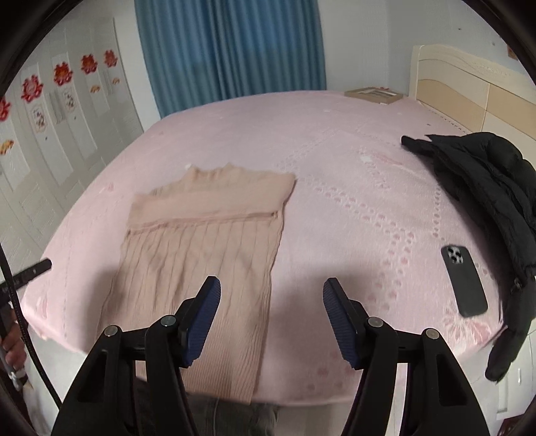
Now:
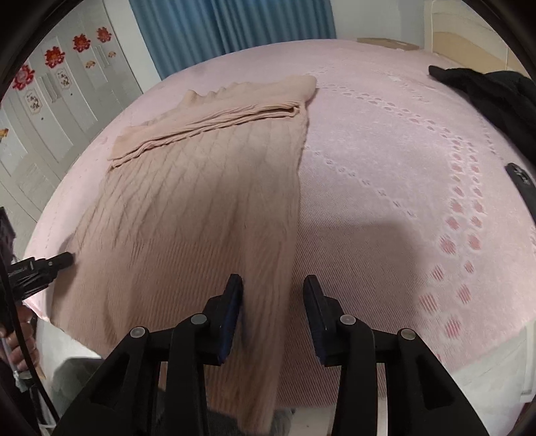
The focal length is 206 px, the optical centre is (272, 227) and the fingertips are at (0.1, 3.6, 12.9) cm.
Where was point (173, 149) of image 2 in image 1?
[184, 233]
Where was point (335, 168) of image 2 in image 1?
[295, 273]
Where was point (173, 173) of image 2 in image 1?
[189, 260]
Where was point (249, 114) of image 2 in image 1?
[241, 217]
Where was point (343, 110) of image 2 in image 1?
[311, 212]
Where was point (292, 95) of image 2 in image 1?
[273, 201]
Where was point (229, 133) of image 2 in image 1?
[227, 231]
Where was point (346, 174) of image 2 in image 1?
[301, 278]
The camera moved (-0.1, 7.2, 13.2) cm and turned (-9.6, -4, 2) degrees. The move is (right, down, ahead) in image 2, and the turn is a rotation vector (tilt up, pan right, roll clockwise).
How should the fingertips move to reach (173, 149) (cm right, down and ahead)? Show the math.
Match in image 1: (184, 233)
Lens distortion: too large to triangulate
Estimated depth ≈ 26.2 cm
Right of the camera ≈ -14.6 cm
Down from the camera ≈ -11.5 cm
From the fingertips = (right, down, depth) - fingertips = (-14.6, -11.5, 26.2) - (0.1, 3.6, 12.9) = (-14.7, -15.1, 13.3) cm
Would the fingertips close on that exact spot? no
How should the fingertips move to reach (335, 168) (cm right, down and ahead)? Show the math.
Match in image 1: (295, 273)
Lens distortion: too large to triangulate
Estimated depth ≈ 18.3 cm
Right of the camera ≈ 6.0 cm
Down from the camera ≈ -5.5 cm
From the fingertips = (right, down, depth) - fingertips = (6.0, -5.5, 18.3) - (0.1, 3.6, 12.9) = (5.9, -9.1, 5.4) cm
Would the fingertips close on that exact spot? no
